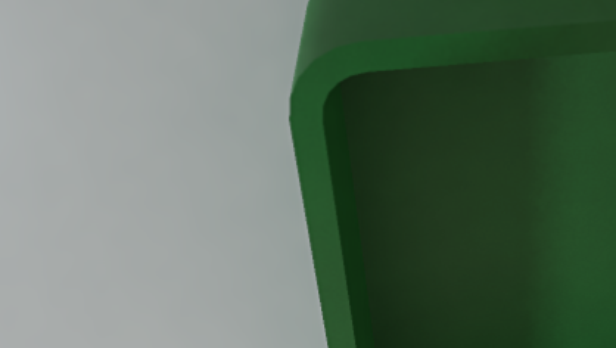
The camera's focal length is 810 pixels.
- Estimate the camera's range to the tray at (582, 186).
a: 5.9 inches
b: 8.4 inches
- b
- Is the separation between pixel (267, 210) and the camera under 5 inches?
a: Yes
b: No
- b
- How far away does pixel (400, 19) sit from the point where this was shot?
a: 30.1 inches
b: 17.6 inches
c: 6.0 inches
d: 10.3 inches
- c
- Could you work out the distance between pixel (195, 103) and the tray at (582, 186)?
a: 4.1 inches
b: 8.7 inches
- a
- Please determine how far apart pixel (400, 19) and pixel (53, 249) are.
a: 3.1 inches
b: 9.1 inches
c: 1.8 inches
d: 5.3 inches
- d
- Estimate the true distance between pixel (148, 204) and pixel (403, 221).
a: 5.1 inches
b: 9.4 inches
c: 1.5 inches
d: 2.7 inches
- d
